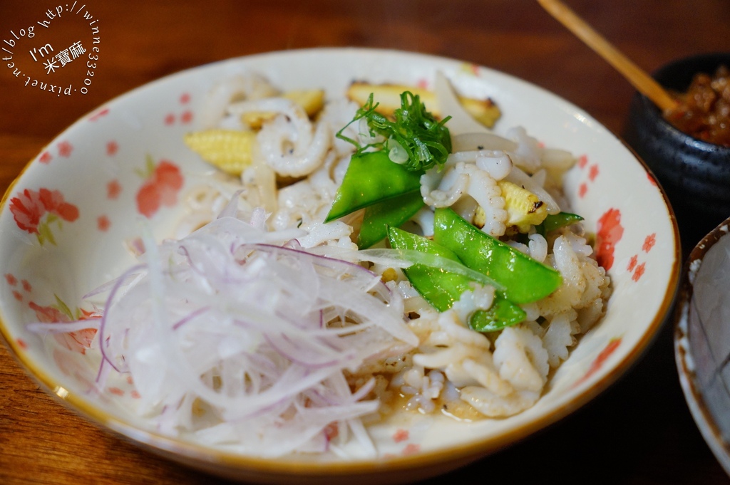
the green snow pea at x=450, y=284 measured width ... 0.6 inches
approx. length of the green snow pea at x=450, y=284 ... 1.7 inches
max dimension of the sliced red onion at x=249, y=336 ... 3.2 inches
